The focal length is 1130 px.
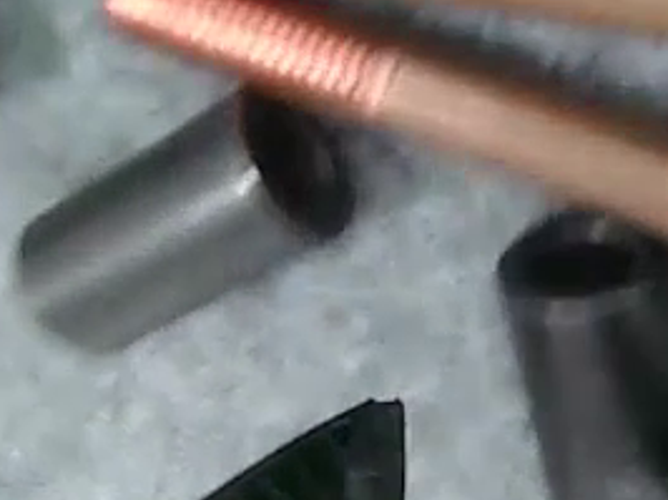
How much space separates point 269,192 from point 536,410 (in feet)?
0.121

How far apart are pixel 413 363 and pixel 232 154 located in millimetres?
39

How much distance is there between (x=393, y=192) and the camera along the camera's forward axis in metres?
0.124

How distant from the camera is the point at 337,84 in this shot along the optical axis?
0.358 feet

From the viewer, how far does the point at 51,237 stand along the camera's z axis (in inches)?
4.90

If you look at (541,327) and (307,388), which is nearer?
(541,327)

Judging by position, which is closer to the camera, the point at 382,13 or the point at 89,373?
the point at 382,13

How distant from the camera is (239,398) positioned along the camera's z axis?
0.148 m

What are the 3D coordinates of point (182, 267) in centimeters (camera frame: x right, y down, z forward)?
(-1.5, 0.2, 12.0)

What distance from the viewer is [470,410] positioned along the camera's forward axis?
139 mm

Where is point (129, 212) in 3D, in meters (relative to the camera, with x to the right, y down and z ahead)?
(-0.020, -0.004, 0.119)

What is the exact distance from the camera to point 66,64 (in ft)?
0.417

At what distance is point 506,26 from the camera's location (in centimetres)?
10.9

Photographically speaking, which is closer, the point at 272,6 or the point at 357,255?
the point at 272,6

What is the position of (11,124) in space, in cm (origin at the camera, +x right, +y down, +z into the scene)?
(-3.6, -1.4, 13.4)

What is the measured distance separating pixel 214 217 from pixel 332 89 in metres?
0.018

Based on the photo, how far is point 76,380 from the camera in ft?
0.505

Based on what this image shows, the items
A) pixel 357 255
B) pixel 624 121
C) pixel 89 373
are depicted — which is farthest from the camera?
pixel 89 373

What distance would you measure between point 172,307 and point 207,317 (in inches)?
0.70

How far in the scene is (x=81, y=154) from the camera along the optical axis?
13.3cm

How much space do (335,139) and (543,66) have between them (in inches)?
0.96

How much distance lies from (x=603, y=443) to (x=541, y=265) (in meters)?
0.020

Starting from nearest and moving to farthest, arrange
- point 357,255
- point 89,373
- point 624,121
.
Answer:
1. point 624,121
2. point 357,255
3. point 89,373
